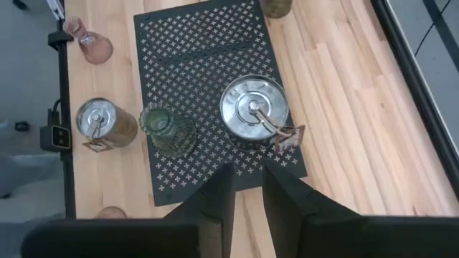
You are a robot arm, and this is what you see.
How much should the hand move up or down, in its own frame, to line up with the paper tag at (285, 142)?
4.9 centimeters down.
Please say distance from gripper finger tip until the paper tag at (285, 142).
16.4 centimeters.
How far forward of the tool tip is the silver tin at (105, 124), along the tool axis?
29.0 centimeters.
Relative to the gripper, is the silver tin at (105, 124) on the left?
Yes.
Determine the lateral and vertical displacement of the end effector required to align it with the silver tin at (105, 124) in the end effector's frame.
22.6 centimeters to the left and 7.7 centimeters down.
